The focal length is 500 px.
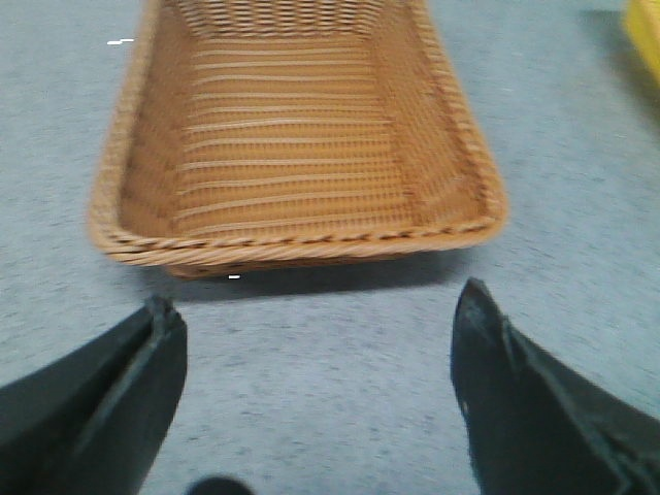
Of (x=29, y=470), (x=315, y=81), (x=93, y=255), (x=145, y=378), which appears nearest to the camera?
(x=29, y=470)

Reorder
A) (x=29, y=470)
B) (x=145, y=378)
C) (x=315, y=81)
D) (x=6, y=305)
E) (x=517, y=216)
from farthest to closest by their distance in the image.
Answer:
(x=315, y=81), (x=517, y=216), (x=6, y=305), (x=145, y=378), (x=29, y=470)

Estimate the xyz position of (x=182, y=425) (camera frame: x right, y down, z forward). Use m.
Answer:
(-0.080, 0.108, 0.273)

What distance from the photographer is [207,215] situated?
352mm

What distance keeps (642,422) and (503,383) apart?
0.023 m

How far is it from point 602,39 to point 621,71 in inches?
2.45

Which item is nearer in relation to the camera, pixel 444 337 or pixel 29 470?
pixel 29 470

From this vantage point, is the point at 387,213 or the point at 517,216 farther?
the point at 517,216

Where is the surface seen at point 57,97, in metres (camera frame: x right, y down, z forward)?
(-0.238, -0.111, 0.444)

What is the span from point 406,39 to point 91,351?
0.413 m

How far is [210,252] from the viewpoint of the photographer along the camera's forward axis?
0.868 ft

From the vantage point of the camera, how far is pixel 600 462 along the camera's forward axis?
6.5 centimetres

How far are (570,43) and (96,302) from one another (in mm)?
536

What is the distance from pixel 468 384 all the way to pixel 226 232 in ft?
0.862

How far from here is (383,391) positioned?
0.293m

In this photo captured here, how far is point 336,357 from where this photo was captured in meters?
0.304

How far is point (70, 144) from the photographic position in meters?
0.407

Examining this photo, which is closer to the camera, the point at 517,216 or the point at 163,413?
the point at 163,413

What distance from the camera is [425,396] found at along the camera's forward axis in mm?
292

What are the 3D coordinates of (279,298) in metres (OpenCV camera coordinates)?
(-0.033, 0.048, 0.327)

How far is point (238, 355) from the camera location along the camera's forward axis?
301 mm

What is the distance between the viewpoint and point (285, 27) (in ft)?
1.663

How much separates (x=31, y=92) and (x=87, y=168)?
0.389ft
